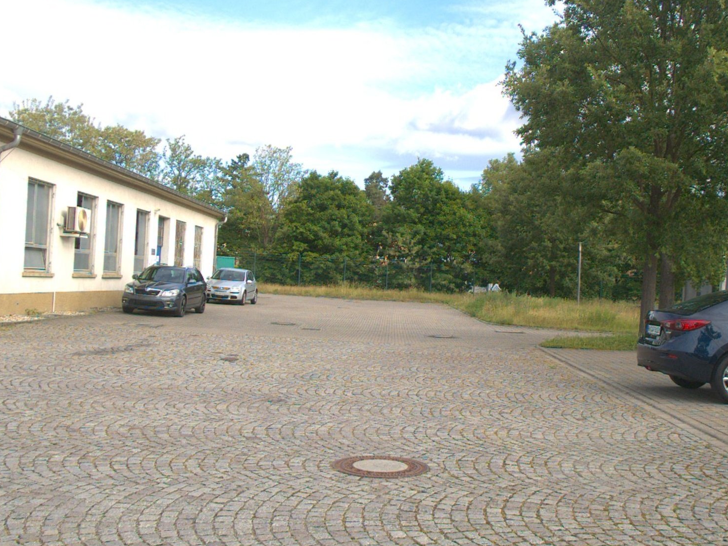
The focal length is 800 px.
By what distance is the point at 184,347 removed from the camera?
1482 cm

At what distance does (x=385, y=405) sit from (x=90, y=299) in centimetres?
1727

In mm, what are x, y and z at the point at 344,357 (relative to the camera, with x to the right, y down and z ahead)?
(-354, 1437, 14221)

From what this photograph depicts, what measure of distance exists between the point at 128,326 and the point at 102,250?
6.87 meters

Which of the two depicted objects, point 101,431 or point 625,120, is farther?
point 625,120

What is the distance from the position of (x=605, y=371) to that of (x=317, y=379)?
517cm

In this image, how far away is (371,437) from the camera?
7.45 m

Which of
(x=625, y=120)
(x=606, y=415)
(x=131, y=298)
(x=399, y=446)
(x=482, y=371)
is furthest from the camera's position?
(x=131, y=298)

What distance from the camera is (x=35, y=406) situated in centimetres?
849

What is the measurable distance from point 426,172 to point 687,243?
170ft

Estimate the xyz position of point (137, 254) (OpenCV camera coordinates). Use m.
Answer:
(-8.49, -0.67, 30.29)

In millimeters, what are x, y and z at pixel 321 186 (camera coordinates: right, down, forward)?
(-3655, -7050, 68963)

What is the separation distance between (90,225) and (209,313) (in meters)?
5.54

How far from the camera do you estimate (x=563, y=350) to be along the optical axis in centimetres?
1723

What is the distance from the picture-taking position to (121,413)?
8343mm

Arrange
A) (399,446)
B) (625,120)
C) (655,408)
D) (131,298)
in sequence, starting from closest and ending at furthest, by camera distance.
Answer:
(399,446) → (655,408) → (625,120) → (131,298)

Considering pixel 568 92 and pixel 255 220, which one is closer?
pixel 568 92

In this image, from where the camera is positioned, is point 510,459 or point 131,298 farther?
point 131,298

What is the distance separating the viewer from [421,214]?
68925 millimetres

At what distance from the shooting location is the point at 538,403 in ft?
32.3

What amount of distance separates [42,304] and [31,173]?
3274mm

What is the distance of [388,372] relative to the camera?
486 inches

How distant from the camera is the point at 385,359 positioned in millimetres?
14236
